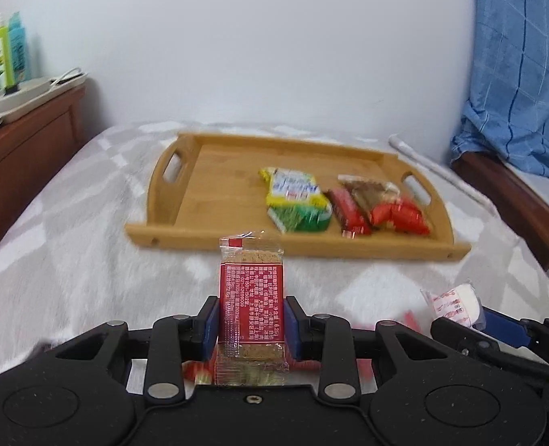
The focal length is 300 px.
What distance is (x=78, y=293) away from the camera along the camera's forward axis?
229 millimetres

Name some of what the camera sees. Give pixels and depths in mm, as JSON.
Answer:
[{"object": "wooden tray", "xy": [215, 178], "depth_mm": 384}, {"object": "red cracker packet", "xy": [251, 295], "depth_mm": 152}, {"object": "yellow-green pack", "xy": [294, 199], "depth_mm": 335}, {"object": "grey blanket", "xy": [74, 239], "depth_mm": 283}]

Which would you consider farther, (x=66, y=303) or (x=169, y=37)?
(x=169, y=37)

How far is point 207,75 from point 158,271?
511 millimetres

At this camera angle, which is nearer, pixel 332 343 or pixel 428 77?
pixel 332 343

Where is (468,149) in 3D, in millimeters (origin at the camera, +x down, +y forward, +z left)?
(-193, 652, -509)

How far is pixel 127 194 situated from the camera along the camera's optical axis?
0.346 meters

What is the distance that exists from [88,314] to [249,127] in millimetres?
510

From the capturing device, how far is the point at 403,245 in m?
0.291

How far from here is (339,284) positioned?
0.910 feet

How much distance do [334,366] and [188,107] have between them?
0.686m

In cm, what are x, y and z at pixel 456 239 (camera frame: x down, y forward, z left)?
(2.1, 36.2, -25.2)

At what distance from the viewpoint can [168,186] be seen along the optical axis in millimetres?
325

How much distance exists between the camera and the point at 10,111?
1.035 feet

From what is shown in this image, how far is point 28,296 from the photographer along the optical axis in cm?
21.7

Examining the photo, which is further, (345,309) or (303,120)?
(303,120)

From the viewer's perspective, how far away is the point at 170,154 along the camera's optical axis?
362 mm

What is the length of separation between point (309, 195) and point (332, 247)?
0.262 ft
